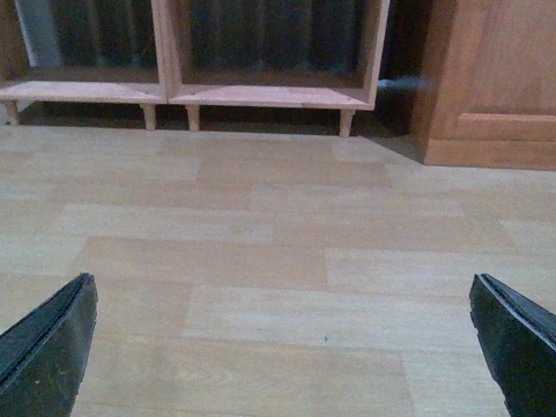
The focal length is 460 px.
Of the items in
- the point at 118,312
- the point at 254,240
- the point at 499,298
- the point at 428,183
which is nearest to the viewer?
the point at 499,298

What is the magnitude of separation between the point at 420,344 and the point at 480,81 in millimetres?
685

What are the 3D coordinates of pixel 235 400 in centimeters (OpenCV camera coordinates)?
(-6.1, 26.9, 65.3)

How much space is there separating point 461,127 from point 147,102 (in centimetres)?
85.8

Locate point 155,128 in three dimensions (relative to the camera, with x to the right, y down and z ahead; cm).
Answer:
(-37.5, -24.4, 137.4)

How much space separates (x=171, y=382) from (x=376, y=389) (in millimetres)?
295

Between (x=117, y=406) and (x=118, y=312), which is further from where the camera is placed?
(x=118, y=312)

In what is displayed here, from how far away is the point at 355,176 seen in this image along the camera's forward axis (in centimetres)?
117.5

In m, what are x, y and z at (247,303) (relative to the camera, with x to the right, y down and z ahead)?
(-0.053, 0.165, 0.809)

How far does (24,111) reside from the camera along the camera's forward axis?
145.5 cm

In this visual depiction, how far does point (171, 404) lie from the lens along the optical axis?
25.23 inches

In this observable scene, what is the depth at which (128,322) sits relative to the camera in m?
0.76

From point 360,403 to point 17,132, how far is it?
1.24 metres

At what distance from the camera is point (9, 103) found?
134.3 cm

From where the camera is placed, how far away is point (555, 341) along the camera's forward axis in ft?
0.27

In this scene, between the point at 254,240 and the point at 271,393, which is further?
the point at 254,240

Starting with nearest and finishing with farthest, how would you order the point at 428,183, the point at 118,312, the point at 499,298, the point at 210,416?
the point at 499,298 < the point at 210,416 < the point at 118,312 < the point at 428,183

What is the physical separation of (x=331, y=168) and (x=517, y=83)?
48.0cm

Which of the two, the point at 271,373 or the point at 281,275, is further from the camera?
the point at 281,275

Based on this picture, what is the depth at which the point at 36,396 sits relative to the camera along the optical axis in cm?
7.6

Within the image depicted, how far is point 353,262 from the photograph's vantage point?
90.5 centimetres

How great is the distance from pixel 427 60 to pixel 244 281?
0.77 m

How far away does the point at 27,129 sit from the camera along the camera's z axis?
1.34m
